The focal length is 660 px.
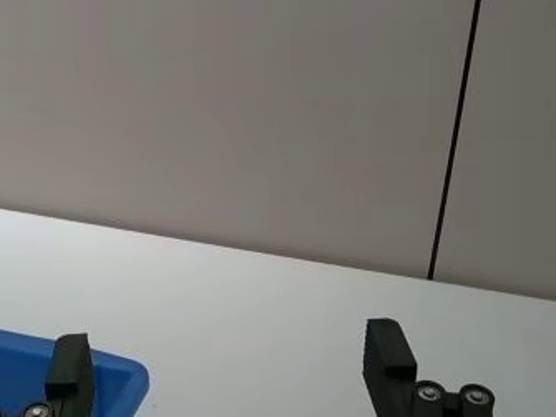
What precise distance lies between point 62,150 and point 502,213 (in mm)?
398

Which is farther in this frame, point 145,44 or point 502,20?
point 145,44

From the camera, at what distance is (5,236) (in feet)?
1.946

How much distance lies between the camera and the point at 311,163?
57.2 centimetres

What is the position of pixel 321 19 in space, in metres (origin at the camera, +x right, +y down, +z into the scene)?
(0.034, -0.150, 0.518)

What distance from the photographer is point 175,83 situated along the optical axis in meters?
0.564

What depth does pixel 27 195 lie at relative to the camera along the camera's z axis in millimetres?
640

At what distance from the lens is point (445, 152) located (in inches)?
21.42

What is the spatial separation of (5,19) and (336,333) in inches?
15.65

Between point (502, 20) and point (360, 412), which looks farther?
point (502, 20)

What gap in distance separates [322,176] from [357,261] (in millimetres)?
86

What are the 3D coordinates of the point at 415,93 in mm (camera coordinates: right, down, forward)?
(108, -91, 529)

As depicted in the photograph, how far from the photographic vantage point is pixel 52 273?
547mm

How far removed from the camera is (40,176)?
24.76 inches

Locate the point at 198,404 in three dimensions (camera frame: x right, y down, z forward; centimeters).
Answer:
(-5.3, 12.8, 43.0)

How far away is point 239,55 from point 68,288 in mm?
240

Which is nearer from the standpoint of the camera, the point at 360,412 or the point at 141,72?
the point at 360,412

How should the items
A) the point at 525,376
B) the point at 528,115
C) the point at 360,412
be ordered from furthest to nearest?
the point at 528,115 > the point at 525,376 > the point at 360,412

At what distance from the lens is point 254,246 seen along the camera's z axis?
616 millimetres

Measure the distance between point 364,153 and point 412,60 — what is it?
0.284 feet

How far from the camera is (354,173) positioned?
0.568 metres

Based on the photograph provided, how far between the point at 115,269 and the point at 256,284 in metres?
0.123

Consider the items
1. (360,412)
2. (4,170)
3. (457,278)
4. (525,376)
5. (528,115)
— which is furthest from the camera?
(4,170)
